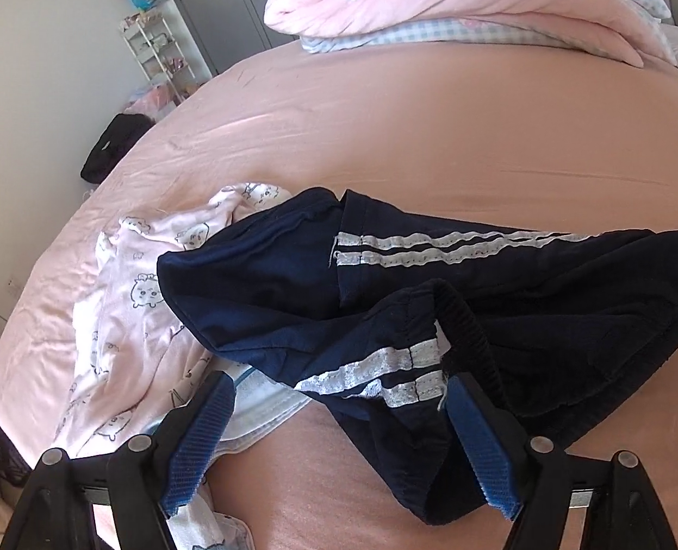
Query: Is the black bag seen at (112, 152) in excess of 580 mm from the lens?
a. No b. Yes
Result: b
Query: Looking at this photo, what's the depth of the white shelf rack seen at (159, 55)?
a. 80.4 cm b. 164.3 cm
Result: b
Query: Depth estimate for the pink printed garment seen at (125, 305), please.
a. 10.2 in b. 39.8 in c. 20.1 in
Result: a
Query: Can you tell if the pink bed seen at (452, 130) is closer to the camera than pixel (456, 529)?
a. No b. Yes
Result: a
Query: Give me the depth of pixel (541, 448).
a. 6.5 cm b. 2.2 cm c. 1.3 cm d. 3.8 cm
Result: a
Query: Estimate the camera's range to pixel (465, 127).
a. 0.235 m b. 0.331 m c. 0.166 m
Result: b
